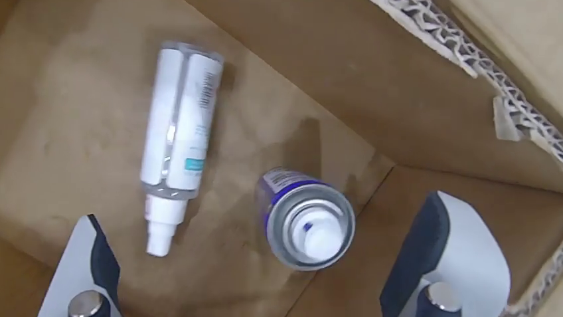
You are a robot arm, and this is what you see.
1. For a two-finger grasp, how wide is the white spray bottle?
around 4.0 cm
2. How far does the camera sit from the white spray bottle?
around 20.6 cm
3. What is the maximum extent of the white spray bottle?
around 14.4 cm
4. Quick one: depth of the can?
around 16.2 cm
